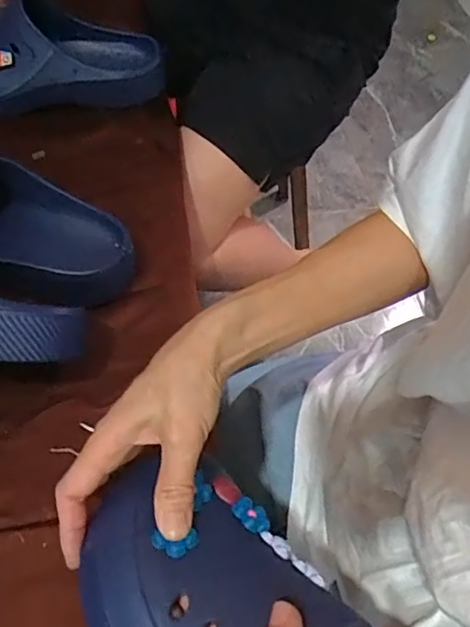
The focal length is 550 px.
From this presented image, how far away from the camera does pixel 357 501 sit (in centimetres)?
43.3

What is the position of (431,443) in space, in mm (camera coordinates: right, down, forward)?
(127, 84, 361)

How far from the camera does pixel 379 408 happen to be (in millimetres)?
471

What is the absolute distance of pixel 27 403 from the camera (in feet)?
1.454

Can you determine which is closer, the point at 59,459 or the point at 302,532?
the point at 59,459

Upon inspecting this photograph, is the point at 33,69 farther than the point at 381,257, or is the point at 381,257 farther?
the point at 33,69

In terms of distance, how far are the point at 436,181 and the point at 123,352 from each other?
0.277 metres

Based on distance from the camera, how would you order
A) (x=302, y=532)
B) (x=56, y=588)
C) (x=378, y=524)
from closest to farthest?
(x=56, y=588) → (x=378, y=524) → (x=302, y=532)

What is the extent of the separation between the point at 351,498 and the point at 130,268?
269 millimetres

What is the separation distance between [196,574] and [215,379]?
10.5cm

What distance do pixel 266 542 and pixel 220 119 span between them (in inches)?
22.63

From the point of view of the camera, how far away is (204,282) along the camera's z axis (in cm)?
84.9

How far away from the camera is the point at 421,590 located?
1.242ft

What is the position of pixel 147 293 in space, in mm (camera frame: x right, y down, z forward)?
(-81, -18, 509)

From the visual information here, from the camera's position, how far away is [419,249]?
1.303ft

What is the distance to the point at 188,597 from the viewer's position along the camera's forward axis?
284mm

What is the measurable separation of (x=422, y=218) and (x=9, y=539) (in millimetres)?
366

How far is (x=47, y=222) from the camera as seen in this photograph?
0.506 metres

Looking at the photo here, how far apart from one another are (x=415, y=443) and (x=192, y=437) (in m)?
0.191

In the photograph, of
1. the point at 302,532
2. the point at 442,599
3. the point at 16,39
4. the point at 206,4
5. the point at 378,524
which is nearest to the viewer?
the point at 442,599

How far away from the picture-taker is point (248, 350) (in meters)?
0.353

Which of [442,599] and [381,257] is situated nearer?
[442,599]

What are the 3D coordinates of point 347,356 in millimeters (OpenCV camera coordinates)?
(123, 48, 612)
